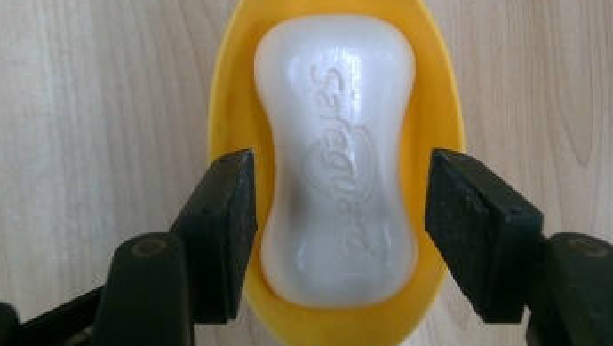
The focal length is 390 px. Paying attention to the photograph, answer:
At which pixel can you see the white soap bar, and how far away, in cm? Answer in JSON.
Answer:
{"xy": [336, 160], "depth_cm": 10.7}

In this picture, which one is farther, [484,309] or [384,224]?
[384,224]

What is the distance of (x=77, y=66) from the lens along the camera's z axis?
163 millimetres

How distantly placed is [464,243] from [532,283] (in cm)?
1.4

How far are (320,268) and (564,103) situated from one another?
14.2cm

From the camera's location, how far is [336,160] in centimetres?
10.7

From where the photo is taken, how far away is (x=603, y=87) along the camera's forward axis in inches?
6.74

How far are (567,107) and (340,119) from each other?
5.06 inches

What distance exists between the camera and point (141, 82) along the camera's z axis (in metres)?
0.164

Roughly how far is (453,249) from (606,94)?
144 millimetres

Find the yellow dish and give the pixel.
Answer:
(230, 91)

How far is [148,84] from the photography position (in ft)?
0.538

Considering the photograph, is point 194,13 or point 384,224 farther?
point 194,13

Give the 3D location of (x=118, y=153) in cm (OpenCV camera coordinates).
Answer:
(-8.0, -0.8, 16.5)

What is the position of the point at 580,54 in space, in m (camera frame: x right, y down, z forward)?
(0.124, -0.054, 0.170)

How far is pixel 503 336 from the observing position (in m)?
0.176

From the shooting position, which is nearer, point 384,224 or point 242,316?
point 384,224

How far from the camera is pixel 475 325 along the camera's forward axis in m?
0.175

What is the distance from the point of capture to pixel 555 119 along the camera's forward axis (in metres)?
0.171
